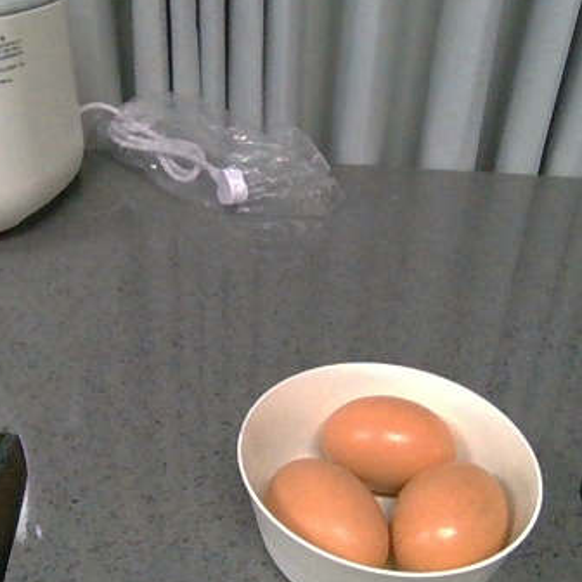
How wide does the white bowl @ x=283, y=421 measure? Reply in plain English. The width across the white bowl @ x=283, y=421 works out to 0.113 metres.
